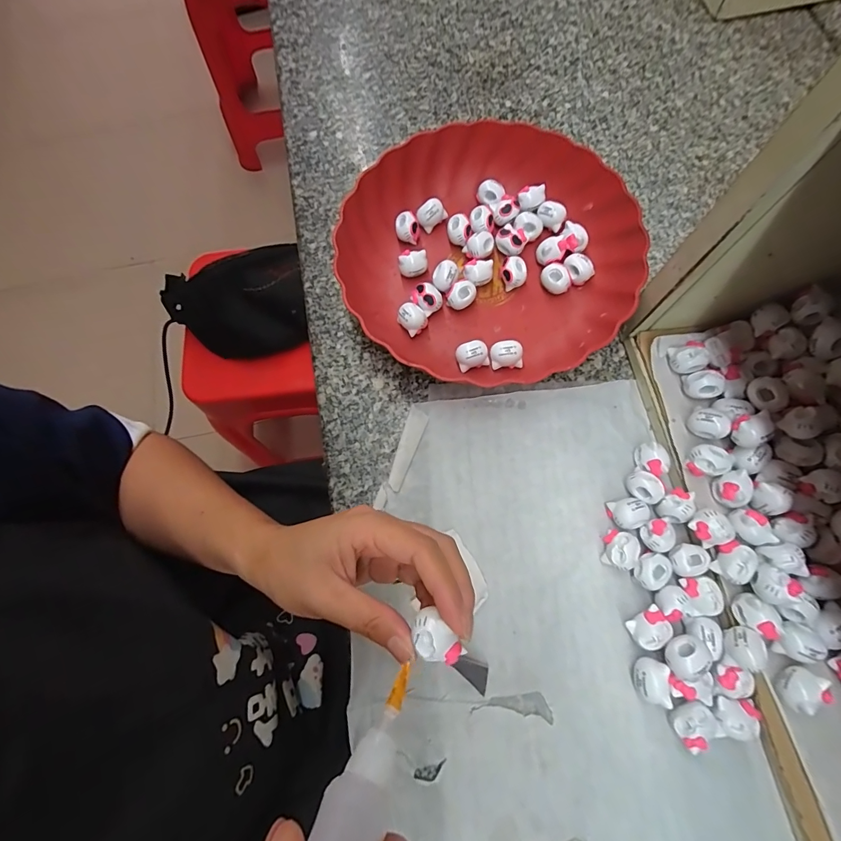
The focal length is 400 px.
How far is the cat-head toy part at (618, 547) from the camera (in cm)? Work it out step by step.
Opposite edges: (602, 540), (641, 551)
True span ≈ 2.8 cm
Span in the image = √((641 - 602)² + (551 - 540)²) = 41 px
Depth = focal length · true span / span in the image = 400 · 2.8 / 41 = 27.3 cm
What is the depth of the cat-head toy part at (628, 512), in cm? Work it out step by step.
Opposite edges: (606, 510), (652, 510)
True span ≈ 3.3 cm
Span in the image = 652 - 606 = 46 px
Depth = focal length · true span / span in the image = 400 · 3.3 / 46 = 28.7 cm
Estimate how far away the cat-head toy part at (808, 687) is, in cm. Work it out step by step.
Opposite edges: (774, 684), (831, 684)
True span ≈ 3.4 cm
Span in the image = 831 - 774 = 57 px
Depth = focal length · true span / span in the image = 400 · 3.4 / 57 = 23.9 cm
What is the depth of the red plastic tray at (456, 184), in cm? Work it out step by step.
Opposite edges: (333, 248), (648, 248)
True span ≈ 27.2 cm
Span in the image = 648 - 333 = 315 px
Depth = focal length · true span / span in the image = 400 · 27.2 / 315 = 34.5 cm
